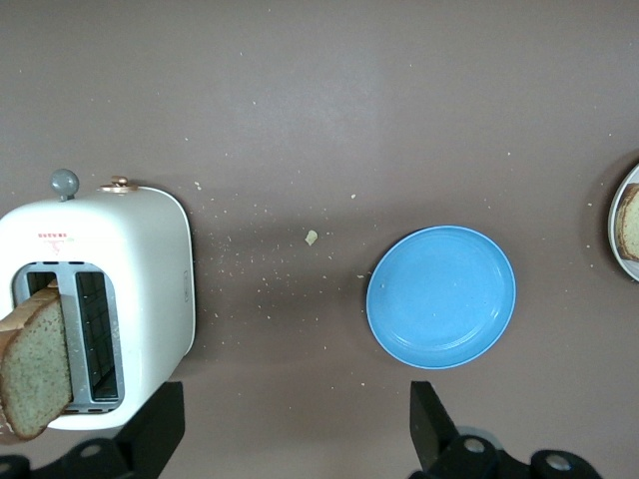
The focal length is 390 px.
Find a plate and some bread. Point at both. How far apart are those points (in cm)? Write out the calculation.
Plate: pixel (442, 291), depth ≈ 52.0 cm
Bread: pixel (34, 359), depth ≈ 31.4 cm
Offset across the image ≈ 39.9 cm
Depth offset = 52.0 − 31.4 = 20.6 cm
Total distance = √(offset across the image² + depth offset²) = √(39.9² + 20.6²) = 44.9 cm
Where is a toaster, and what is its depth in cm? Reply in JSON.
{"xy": [114, 243], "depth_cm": 33.4}
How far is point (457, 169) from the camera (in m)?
0.49
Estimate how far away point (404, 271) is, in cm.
51.0
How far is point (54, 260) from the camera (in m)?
0.33
